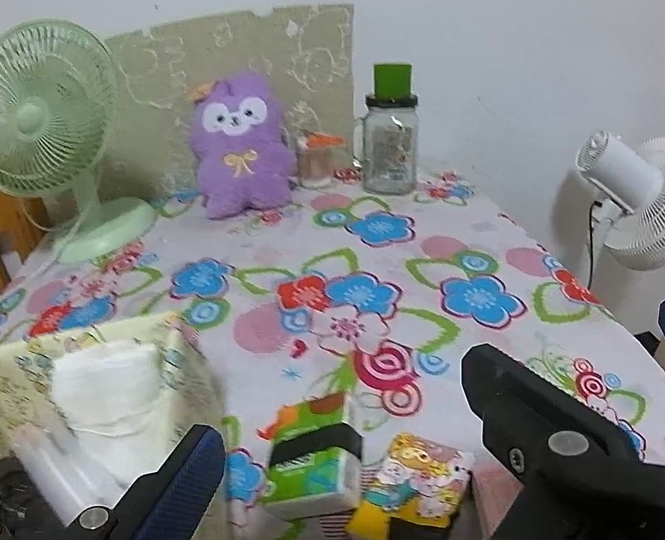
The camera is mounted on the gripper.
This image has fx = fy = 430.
Query: how far apart the yellow cartoon pack at x=417, y=495 and the purple plush at x=239, y=146
(Unit: inches)
Result: ~19.2in
Query: How much farther from the camera is the small jar at x=316, y=159 than the green tissue pack at x=312, y=471 (inches)?
Result: ~16.3in
Query: If I drew a straight line from the green lid at x=392, y=81 to the green tissue pack at x=312, y=471, how long would it be (inches)?
Result: ~19.5in
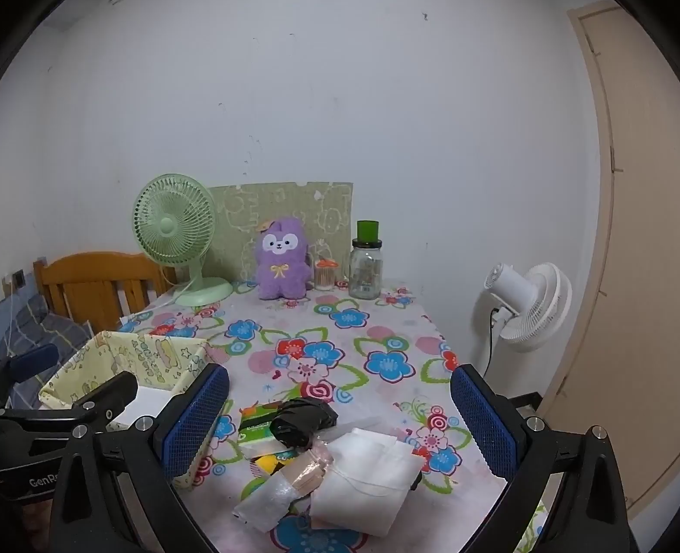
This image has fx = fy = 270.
Query: how far apart the yellow box at x=124, y=361 and the point at x=235, y=335
(Unit: inches)
Result: ~9.1in
Query: How much farther from the camera is the table at x=341, y=339 than the yellow box at x=124, y=361 (inches)?
Result: ~7.8in
Query: If I drew a straight line from the point at x=526, y=317 to the white cloth at x=367, y=483, how long would it be (inches)?
Result: ~27.1in
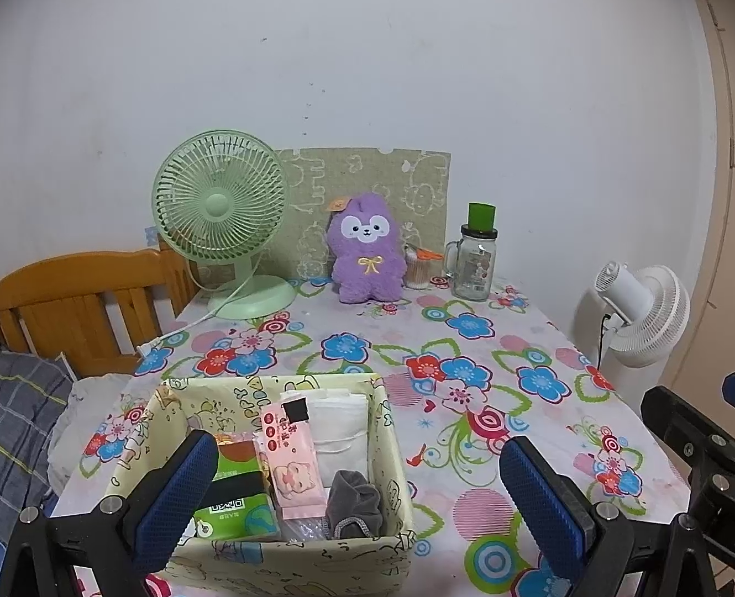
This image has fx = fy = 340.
Query: how far apart the green desk fan at x=224, y=216 and the pink packet at x=293, y=464
(Unit: inches)
Result: ~14.8in
Query: How much farther from the camera is the folded white cloth at x=340, y=420 than the fabric storage box at x=293, y=561 (inches)?
Result: ~4.4in
Query: If I drew a straight line from the purple plush toy at x=367, y=252 to the green packet at x=237, y=514, how long would it be (inches)?
Result: ~20.1in
